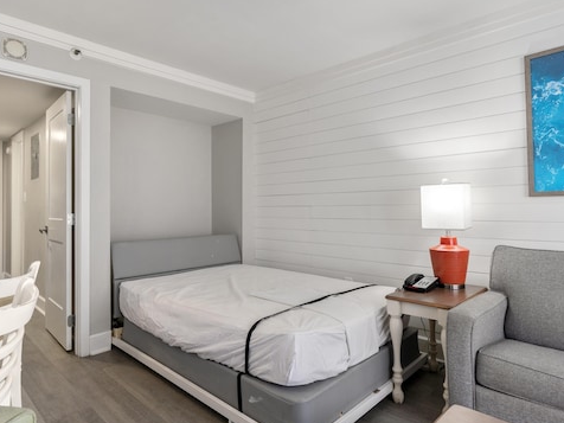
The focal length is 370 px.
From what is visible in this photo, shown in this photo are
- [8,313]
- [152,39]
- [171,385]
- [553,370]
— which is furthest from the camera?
[152,39]

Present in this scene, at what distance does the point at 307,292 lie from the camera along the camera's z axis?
2620 mm

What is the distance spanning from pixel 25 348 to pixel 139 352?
113 centimetres

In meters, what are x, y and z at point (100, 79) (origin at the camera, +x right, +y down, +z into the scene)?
(-1.53, -1.10, 3.03)

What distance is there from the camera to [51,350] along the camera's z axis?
3.01m

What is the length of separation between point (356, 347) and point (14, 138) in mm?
5865

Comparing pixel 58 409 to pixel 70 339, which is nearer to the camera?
pixel 58 409

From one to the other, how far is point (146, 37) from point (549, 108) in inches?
115

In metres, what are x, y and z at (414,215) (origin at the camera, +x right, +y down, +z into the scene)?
(1.07, 0.03, 3.03)

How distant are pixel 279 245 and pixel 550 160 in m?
2.51

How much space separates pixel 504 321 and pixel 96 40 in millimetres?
3540

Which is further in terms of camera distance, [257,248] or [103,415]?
[257,248]

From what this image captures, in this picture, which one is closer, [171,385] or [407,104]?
[171,385]

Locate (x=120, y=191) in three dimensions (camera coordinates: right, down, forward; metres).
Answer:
(-1.71, -0.21, 3.81)

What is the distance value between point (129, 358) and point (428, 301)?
7.58ft

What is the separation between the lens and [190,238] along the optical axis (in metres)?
3.82

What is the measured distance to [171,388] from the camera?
7.94ft

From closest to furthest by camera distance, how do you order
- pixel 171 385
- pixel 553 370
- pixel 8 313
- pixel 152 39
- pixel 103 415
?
pixel 8 313 < pixel 553 370 < pixel 103 415 < pixel 171 385 < pixel 152 39

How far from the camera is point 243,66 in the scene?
11.5 ft

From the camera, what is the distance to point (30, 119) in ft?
14.5

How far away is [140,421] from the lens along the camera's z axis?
6.64 feet

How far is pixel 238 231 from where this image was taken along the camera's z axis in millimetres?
4236

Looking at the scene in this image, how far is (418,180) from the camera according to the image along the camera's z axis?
3.01 m
